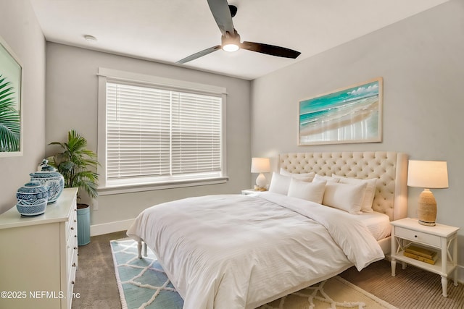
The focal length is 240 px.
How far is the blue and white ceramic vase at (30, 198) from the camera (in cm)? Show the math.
Opposite edges: (31, 180), (31, 216)
True size ~ 23.4 cm
Apparent size = 216 - 180 = 36 px
Distance = focal length * true size / apparent size = 240 * 23.4 / 36 = 156.0 cm
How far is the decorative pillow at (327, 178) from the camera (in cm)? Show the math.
Opposite edges: (313, 178), (339, 179)
True size ~ 36.9 cm
Apparent size = sqrt((339 - 313)**2 + (179 - 178)**2) = 26 px
Distance = focal length * true size / apparent size = 240 * 36.9 / 26 = 340.6 cm
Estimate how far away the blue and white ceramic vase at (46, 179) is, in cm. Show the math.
Opposite edges: (31, 172), (57, 200)
True size ~ 30.3 cm
Apparent size = sqrt((57 - 31)**2 + (200 - 172)**2) = 38 px
Distance = focal length * true size / apparent size = 240 * 30.3 / 38 = 191.4 cm
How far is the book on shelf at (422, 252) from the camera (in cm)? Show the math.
Opposite edges: (406, 247), (435, 256)
True size ~ 31.0 cm
Apparent size = sqrt((435 - 406)**2 + (256 - 247)**2) = 30 px
Distance = focal length * true size / apparent size = 240 * 31.0 / 30 = 248.0 cm
